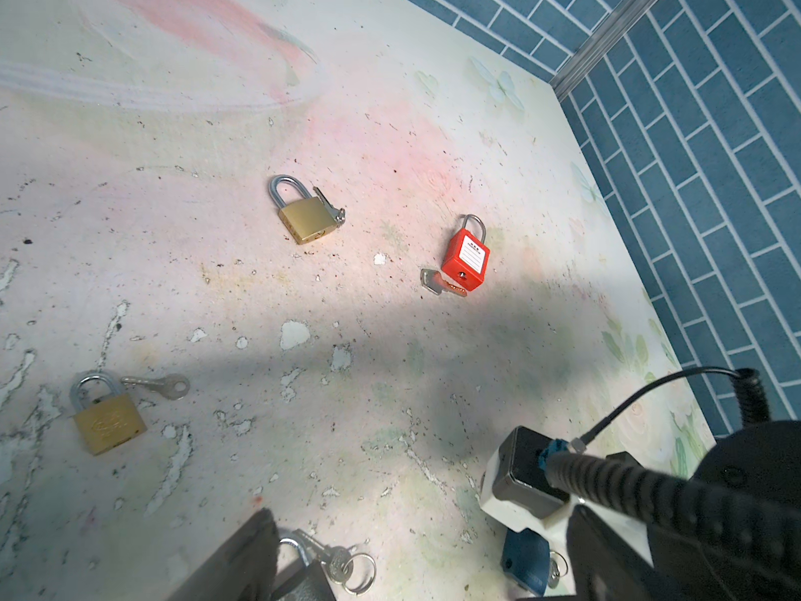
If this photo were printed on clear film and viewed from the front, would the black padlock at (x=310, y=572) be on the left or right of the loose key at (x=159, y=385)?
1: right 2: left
1
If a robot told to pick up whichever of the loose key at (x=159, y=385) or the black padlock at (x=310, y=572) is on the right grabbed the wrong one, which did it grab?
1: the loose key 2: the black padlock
1
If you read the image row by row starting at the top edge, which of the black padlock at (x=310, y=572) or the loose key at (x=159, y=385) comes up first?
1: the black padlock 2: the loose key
2
